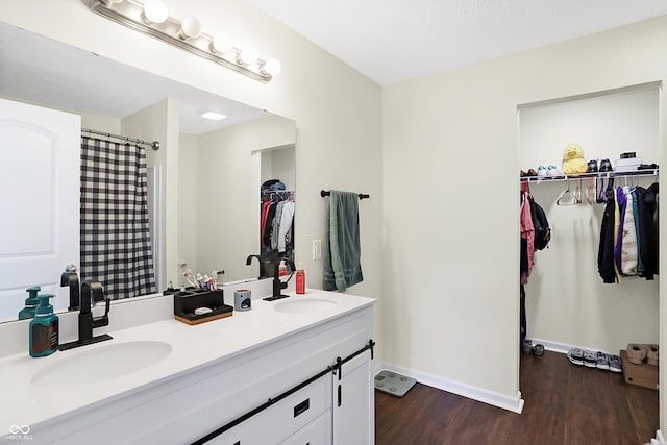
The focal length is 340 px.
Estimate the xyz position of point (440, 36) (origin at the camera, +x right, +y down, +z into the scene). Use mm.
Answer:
(662, -1150, 2086)

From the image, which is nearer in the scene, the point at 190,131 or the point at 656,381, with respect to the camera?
the point at 190,131

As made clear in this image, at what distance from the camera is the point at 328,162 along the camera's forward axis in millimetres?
2301

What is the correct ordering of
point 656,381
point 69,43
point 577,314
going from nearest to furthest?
point 69,43 < point 656,381 < point 577,314

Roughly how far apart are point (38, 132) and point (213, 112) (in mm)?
688

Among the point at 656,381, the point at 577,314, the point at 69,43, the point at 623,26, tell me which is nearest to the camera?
the point at 69,43

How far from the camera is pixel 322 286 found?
2.25m

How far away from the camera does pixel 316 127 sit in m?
2.20

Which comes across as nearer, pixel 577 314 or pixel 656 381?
pixel 656 381

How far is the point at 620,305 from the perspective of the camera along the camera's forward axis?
301 cm

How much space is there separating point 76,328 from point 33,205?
0.44 m

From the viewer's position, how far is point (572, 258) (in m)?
3.23

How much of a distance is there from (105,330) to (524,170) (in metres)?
3.69

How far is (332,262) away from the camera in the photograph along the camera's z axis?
2.20 metres

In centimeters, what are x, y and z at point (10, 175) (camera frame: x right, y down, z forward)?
(-100, -15, 105)

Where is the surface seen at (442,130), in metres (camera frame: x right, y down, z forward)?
(0.83, -0.70, 2.58)

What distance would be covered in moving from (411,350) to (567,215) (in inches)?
79.9

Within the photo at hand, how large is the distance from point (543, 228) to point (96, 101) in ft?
11.0

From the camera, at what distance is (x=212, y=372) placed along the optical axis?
3.32 feet

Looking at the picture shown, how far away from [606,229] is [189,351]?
3.20 m

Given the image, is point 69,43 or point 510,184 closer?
point 69,43

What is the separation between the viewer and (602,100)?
3078 mm

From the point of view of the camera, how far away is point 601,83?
2012 mm
